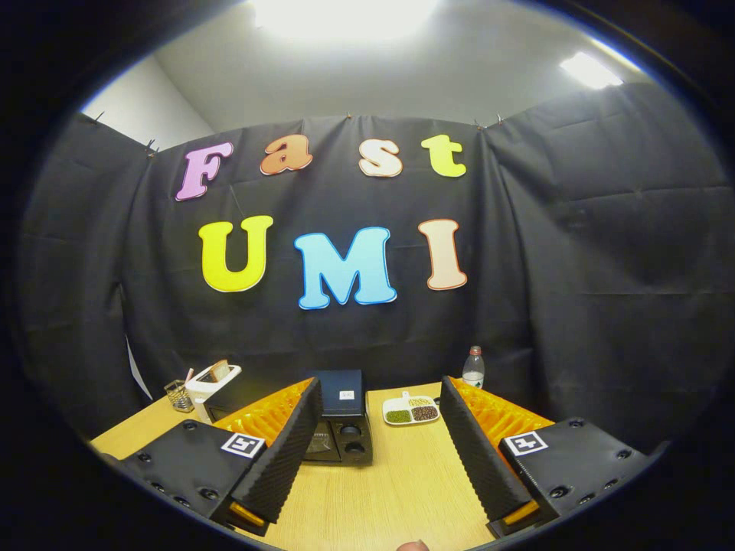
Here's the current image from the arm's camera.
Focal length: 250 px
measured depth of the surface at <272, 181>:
92 cm
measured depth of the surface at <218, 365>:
61 cm
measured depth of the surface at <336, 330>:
86 cm
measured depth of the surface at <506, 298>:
85 cm
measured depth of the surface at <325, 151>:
98 cm
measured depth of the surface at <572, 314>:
56 cm
